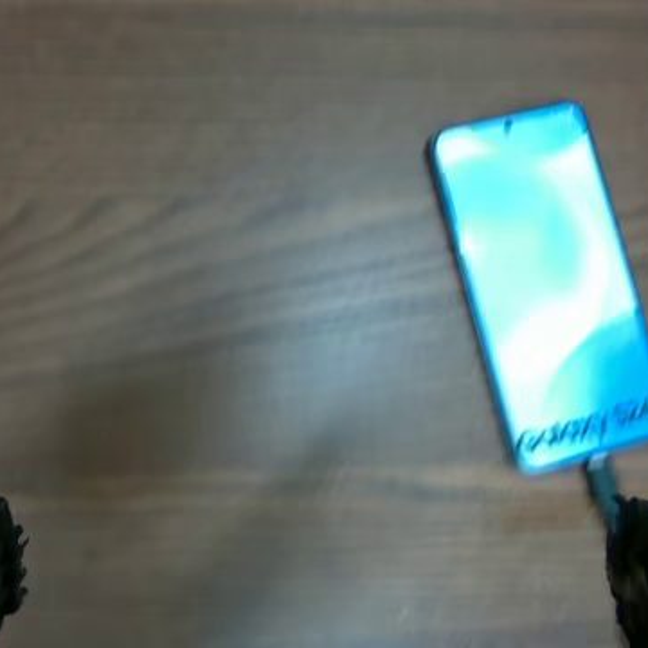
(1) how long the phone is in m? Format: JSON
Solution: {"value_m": 0.157}
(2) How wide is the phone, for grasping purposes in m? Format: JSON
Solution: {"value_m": 0.075}
